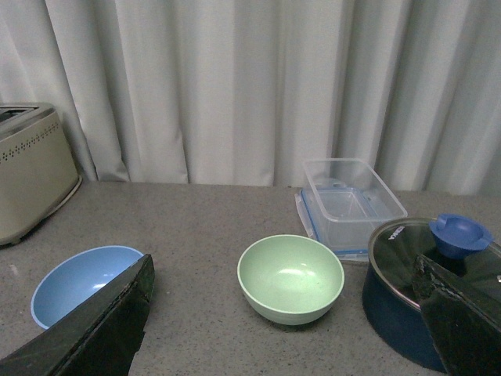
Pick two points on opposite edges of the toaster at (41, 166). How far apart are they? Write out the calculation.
Physical size ≈ 22.0 cm
Edge pixels: (41, 103), (41, 220)
Apparent size = 220 − 103 = 117 px
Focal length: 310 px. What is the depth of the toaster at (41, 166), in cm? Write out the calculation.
Distance = focal length × physical size / apparent size = 310 × 22.0 / 117 = 58.3 cm
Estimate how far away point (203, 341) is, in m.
0.37
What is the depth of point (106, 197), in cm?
65.6
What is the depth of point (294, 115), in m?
0.61
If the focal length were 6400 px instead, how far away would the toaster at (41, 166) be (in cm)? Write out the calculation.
Distance = focal length × physical size / apparent size = 6400 × 22.0 / 117 = 1203.4 cm
